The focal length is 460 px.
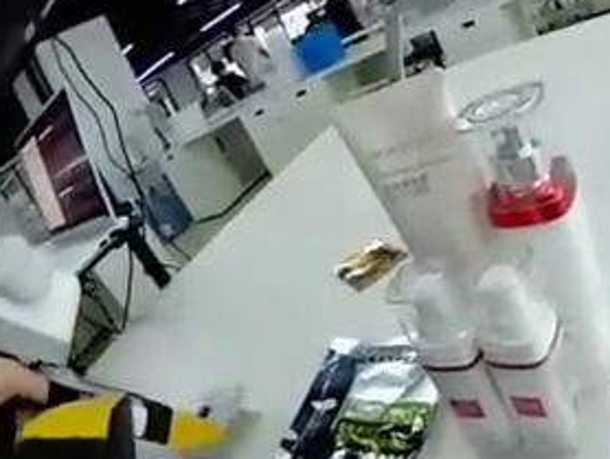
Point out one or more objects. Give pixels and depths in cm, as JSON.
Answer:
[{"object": "green-black pouch", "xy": [360, 438], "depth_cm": 27.3}]

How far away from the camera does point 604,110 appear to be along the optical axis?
18.31 inches

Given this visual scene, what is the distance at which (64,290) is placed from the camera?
0.275 metres

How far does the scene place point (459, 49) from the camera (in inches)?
87.26

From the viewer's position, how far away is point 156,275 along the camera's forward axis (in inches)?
36.20

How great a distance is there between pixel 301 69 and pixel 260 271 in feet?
8.808

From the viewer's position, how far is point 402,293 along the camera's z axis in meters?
0.182

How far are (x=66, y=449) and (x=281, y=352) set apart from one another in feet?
1.129

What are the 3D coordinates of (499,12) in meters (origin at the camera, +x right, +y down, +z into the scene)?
(0.976, -1.119, 2.027)

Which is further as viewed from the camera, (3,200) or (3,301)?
(3,200)

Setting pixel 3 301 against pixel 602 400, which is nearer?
pixel 602 400

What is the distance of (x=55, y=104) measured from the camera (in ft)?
2.254

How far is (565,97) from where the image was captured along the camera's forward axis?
1.850 feet

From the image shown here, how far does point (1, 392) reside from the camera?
22.0 centimetres

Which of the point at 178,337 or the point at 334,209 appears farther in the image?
the point at 334,209

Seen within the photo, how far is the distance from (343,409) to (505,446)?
0.126 meters

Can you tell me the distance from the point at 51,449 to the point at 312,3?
19.317ft

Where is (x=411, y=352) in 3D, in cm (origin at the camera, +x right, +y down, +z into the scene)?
(7.5, 9.1, 32.2)
